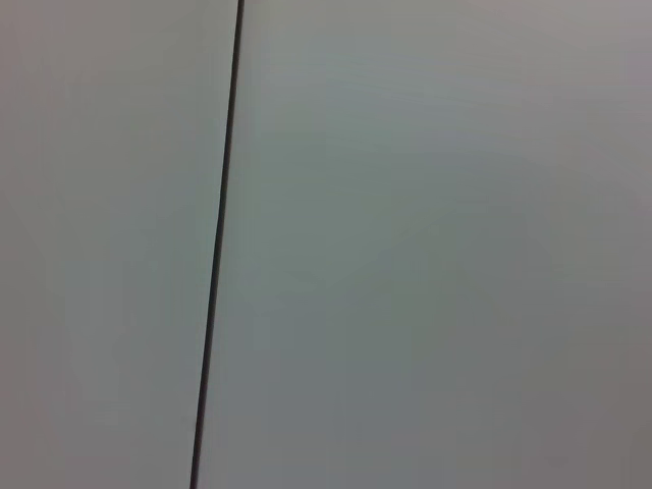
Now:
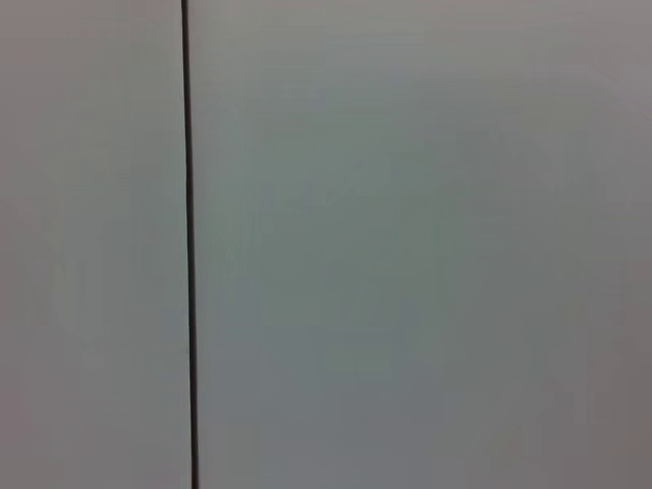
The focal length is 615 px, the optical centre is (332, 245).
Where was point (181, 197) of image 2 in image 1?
[209, 250]
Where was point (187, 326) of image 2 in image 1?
[198, 383]
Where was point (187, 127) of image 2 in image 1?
[223, 181]
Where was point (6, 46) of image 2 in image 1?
[55, 83]
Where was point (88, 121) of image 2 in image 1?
[126, 165]
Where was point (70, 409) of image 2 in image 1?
[68, 459]
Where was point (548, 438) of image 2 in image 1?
out of view
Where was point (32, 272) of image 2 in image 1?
[49, 311]
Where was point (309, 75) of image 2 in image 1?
[348, 143]
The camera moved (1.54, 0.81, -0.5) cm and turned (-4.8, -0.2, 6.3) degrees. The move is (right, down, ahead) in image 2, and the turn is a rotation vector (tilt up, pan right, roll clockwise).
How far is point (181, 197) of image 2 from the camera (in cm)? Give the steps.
Same point in image 1: (209, 250)
Lens distortion: small
With the camera's turn undone = (209, 250) rotated by (4.8, 0.2, -6.3) degrees = (209, 212)
Shift in x = 209 - 181 = 28 px
Pixels from centre = 209 - 332 = -123 px
Depth = (focal length × move right - pixels from centre × move ahead) / shift = (615 × 1.54 - (-123) × (-0.5)) / 28 = (947.1 - 61.5) / 28 = 885.6 / 28 = 31.6 cm
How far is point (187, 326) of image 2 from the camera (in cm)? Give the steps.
Same point in image 1: (198, 383)
Lens distortion: small
With the camera's turn undone = (198, 383) rotated by (4.8, 0.2, -6.3) degrees = (215, 343)
Shift in x = 215 - 187 = 28 px
Pixels from centre = 215 - 332 = -117 px
Depth = (focal length × move right - pixels from centre × move ahead) / shift = (615 × 1.54 - (-117) × (-0.5)) / 28 = (947.1 - 58.5) / 28 = 888.6 / 28 = 31.7 cm
